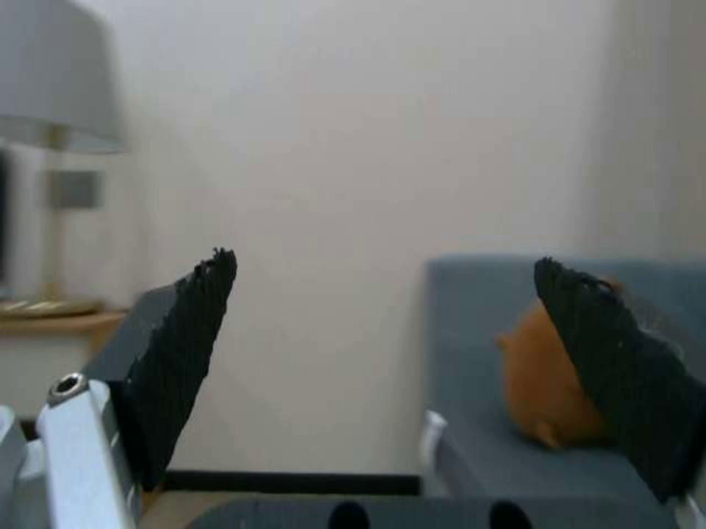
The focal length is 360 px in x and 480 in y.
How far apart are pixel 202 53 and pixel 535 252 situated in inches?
46.73

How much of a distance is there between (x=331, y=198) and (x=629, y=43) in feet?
3.409

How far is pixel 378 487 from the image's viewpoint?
3.745ft

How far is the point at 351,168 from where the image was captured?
1.163 meters

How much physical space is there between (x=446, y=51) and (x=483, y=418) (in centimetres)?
86.3

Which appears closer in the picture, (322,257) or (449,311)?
(449,311)

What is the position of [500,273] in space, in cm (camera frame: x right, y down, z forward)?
(41.9, 1.7, 101.4)

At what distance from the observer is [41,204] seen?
3.774 feet

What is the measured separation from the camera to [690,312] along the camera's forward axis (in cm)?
90.8

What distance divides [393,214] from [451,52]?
440mm

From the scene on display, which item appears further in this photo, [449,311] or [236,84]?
[236,84]

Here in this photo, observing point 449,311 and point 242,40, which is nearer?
point 449,311

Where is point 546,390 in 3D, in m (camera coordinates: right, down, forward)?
(0.354, 0.171, 0.650)

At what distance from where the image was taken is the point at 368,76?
1.163m

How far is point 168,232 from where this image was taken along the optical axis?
1.169 metres

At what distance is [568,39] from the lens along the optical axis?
3.798 ft

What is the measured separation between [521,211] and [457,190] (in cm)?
21.3

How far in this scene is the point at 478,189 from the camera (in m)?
1.156

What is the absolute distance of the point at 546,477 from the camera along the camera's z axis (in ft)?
1.757

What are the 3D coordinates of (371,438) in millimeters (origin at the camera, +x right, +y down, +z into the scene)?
(58, 419, 1151)

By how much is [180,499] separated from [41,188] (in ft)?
2.863
